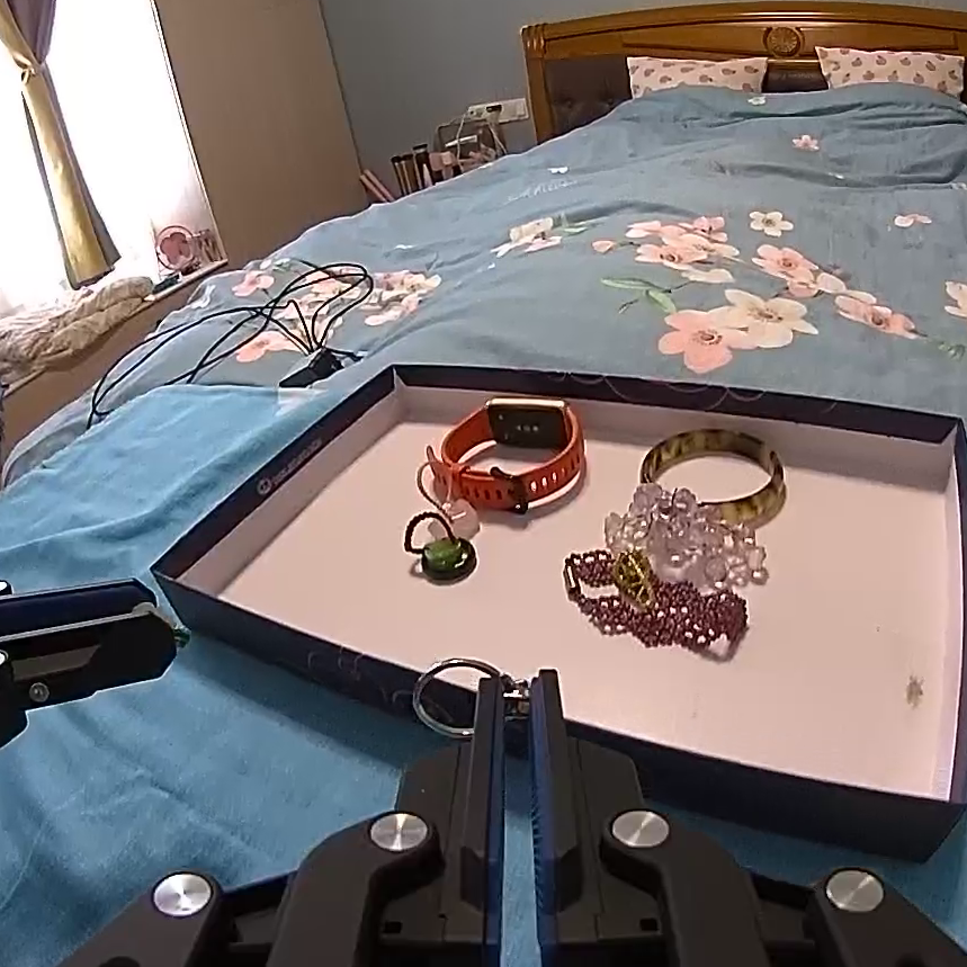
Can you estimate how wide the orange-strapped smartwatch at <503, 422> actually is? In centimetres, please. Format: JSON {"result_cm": 7.1}
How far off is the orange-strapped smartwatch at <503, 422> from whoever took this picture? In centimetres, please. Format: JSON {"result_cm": 33.6}
